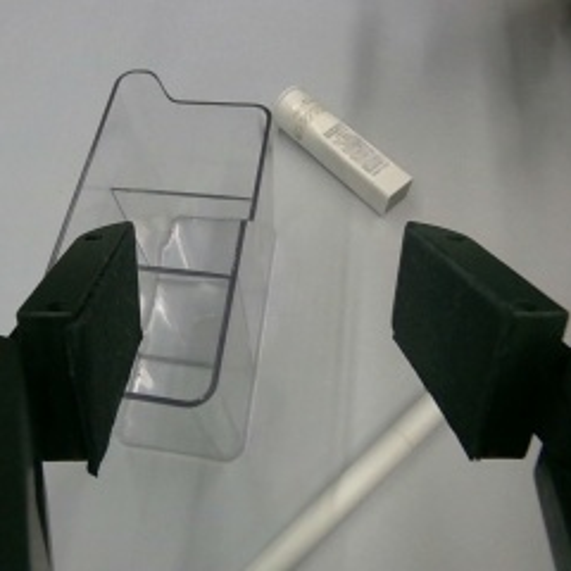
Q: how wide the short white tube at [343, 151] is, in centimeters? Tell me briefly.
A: The estimated width of the short white tube at [343, 151] is 2.3 cm.
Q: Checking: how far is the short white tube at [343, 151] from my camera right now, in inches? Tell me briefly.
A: Along the camera's viewing axis, the short white tube at [343, 151] is 10.9 in out.
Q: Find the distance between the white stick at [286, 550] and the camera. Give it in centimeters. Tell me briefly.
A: From the viewpoint of this photo, the white stick at [286, 550] is 20.7 cm away.
